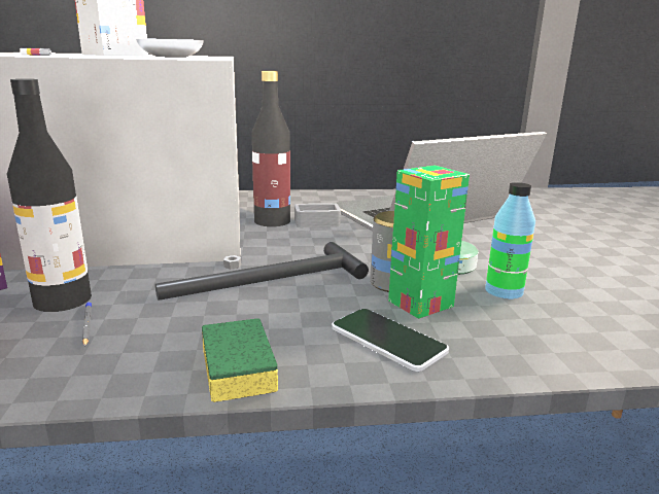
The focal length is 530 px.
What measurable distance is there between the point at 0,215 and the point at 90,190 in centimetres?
14.1

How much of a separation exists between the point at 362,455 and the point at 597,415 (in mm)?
793

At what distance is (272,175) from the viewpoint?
104.0 cm

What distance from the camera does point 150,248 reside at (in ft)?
2.862

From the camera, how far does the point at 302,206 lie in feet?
3.658

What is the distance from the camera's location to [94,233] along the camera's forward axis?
2.783 feet

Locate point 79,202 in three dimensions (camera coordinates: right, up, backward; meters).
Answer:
(-0.393, 0.070, -0.827)

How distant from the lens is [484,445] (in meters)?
1.553

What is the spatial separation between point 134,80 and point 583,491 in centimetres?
145.3

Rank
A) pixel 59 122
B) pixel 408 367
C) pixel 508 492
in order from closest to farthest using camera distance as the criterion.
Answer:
pixel 408 367, pixel 59 122, pixel 508 492

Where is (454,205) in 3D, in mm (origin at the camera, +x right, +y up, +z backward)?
(165, 55, -692)

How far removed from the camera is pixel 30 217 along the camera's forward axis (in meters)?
0.670

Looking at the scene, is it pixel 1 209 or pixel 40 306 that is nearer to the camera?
pixel 40 306

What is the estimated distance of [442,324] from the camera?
70.9 centimetres

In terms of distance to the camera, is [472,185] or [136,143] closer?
[136,143]

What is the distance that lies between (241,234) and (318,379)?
0.505 metres

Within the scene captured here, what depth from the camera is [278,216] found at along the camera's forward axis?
3.523 feet
